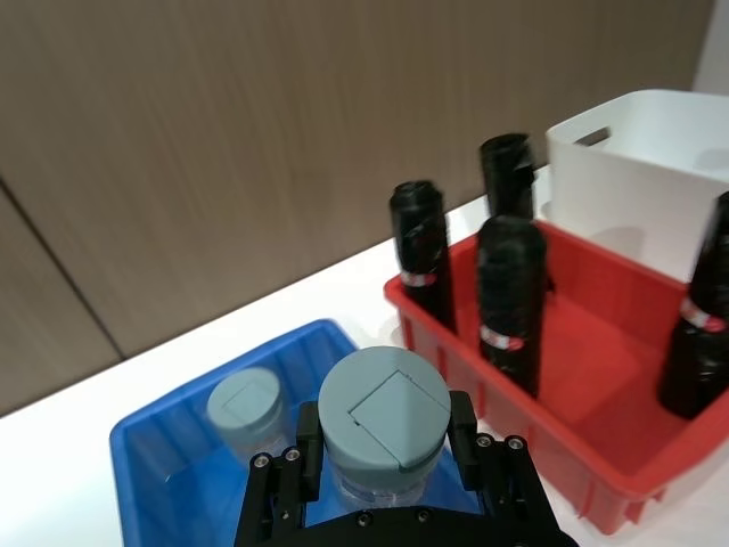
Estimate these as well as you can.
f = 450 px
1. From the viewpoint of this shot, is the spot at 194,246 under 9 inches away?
no
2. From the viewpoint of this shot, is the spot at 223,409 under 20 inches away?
yes
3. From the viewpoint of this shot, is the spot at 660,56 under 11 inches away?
no
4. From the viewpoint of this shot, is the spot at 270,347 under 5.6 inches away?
no
